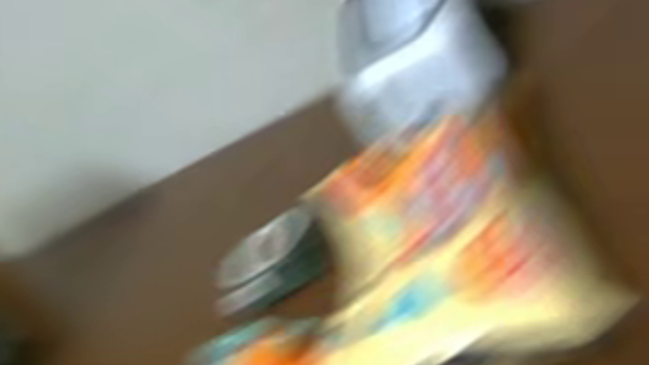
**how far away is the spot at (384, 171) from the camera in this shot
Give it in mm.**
444

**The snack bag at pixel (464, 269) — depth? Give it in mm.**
317

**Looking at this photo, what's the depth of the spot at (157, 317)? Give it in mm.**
581

